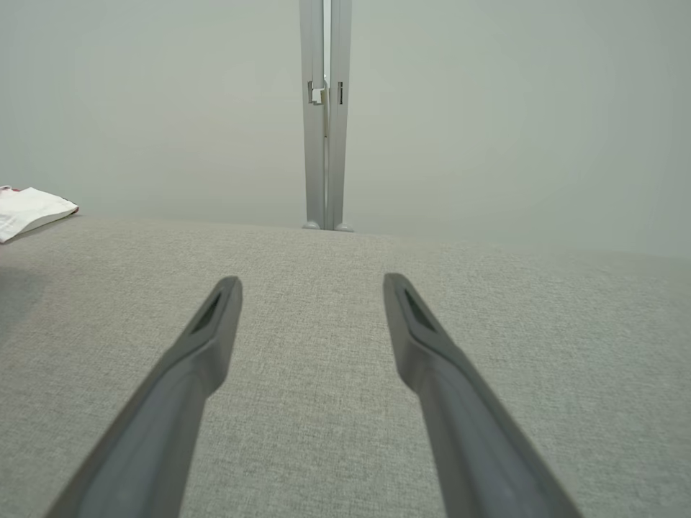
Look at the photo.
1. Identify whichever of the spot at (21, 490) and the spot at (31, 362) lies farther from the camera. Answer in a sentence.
Of the spot at (21, 490) and the spot at (31, 362), the one with the larger depth is the spot at (31, 362).
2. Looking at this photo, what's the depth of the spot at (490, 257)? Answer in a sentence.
The distance from the camera to the spot at (490, 257) is 377 millimeters.
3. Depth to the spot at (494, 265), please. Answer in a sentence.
The depth of the spot at (494, 265) is 363 millimeters.
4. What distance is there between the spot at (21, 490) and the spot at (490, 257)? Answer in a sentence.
The spot at (490, 257) lies at a distance from the spot at (21, 490) of about 397 millimeters.
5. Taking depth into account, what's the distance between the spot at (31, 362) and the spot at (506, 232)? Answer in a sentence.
Measured point to point, the spot at (31, 362) and the spot at (506, 232) are 709 millimeters apart.
